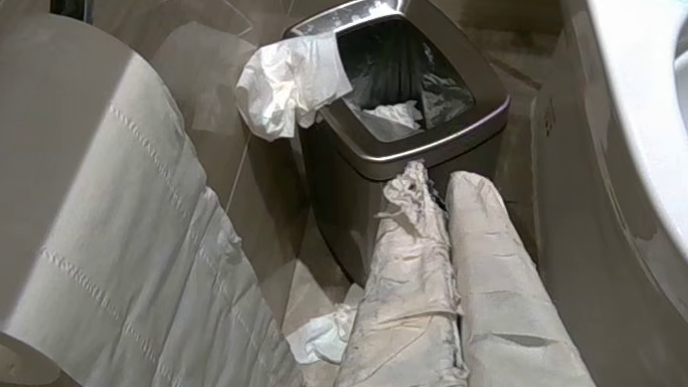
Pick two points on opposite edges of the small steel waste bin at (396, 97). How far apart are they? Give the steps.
Real span ≈ 21.5 cm
Edges: (306, 173), (466, 39)
Span in pixels = sqrt((466 - 306)^2 + (173 - 39)^2) = 209 px
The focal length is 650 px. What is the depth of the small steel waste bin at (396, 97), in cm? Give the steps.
Distance = focal length * real span / span in pixels = 650 * 21.5 / 209 = 66.9 cm
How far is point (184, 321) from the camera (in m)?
0.264
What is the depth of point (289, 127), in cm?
61.4
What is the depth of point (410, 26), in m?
0.701
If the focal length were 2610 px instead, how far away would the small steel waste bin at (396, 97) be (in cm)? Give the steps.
Distance = focal length * real span / span in pixels = 2610 * 21.5 / 209 = 268.5 cm
